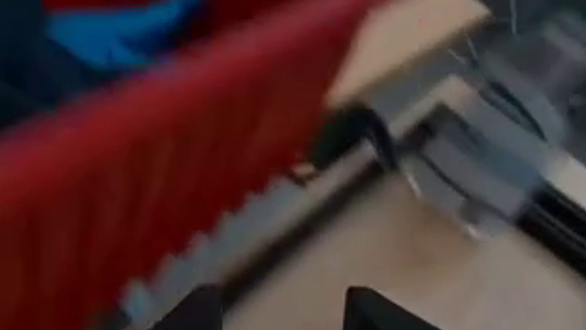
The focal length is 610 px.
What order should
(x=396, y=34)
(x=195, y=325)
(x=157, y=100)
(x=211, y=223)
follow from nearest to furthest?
(x=195, y=325), (x=157, y=100), (x=211, y=223), (x=396, y=34)

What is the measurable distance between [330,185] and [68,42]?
0.268 meters

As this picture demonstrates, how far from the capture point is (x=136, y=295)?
1.398 ft

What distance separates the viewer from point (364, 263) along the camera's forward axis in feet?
1.750

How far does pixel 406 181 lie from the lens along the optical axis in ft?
2.065

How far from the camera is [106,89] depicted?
0.426m

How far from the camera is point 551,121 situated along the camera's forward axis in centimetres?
52.0

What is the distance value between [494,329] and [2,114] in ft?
1.408

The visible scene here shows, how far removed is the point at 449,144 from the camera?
0.568 meters

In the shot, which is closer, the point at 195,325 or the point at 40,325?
the point at 195,325

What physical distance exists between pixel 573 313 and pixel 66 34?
507mm

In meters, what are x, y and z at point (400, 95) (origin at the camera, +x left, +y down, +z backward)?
(-0.119, -0.077, -0.709)

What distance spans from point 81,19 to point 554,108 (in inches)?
15.13

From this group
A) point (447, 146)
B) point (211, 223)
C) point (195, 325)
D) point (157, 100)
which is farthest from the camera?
point (447, 146)

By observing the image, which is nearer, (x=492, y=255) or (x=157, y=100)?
(x=157, y=100)

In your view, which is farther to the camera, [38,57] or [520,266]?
[520,266]

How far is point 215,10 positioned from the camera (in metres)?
0.499

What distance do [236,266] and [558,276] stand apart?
33.3 cm

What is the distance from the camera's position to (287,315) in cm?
46.5

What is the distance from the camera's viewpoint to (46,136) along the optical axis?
0.699 feet

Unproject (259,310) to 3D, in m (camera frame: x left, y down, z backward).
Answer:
(0.027, 0.111, -0.459)

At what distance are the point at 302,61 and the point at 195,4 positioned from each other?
18.3 cm

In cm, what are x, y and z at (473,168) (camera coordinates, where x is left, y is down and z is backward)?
(-16.0, 0.5, -56.2)
